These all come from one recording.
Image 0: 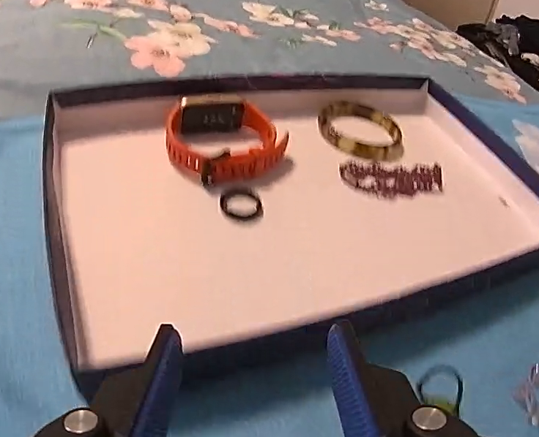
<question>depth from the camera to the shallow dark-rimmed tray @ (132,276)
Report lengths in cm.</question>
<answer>Approximately 19.5 cm.</answer>
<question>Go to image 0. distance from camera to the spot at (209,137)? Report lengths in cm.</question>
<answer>Approximately 28.1 cm.</answer>
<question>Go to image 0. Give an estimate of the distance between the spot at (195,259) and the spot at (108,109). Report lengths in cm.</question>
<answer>Approximately 12.2 cm.</answer>
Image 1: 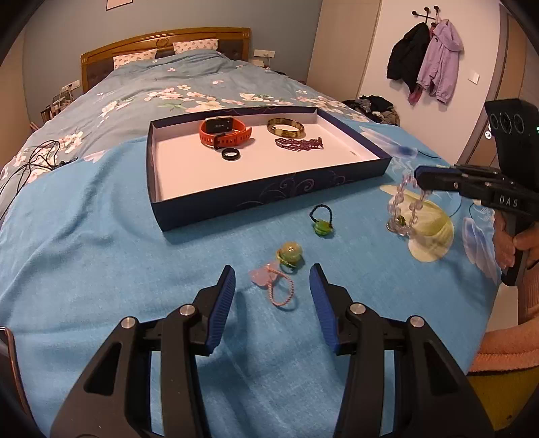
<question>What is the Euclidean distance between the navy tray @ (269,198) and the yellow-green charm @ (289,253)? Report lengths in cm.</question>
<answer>Approximately 6.1 cm.</answer>
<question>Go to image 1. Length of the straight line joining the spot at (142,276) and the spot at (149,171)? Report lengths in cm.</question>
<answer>Approximately 9.3 cm.</answer>
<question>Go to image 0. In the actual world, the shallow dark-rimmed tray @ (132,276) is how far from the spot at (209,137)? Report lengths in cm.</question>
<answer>Approximately 11.7 cm.</answer>
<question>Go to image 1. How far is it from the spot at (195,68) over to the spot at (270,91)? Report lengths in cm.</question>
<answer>Approximately 85.4 cm.</answer>
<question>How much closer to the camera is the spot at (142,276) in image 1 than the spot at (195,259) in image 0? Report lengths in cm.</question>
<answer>8.3 cm.</answer>
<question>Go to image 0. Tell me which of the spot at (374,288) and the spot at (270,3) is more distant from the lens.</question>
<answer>The spot at (270,3).</answer>
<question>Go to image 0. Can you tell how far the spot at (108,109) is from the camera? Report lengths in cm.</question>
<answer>Approximately 26.3 cm.</answer>
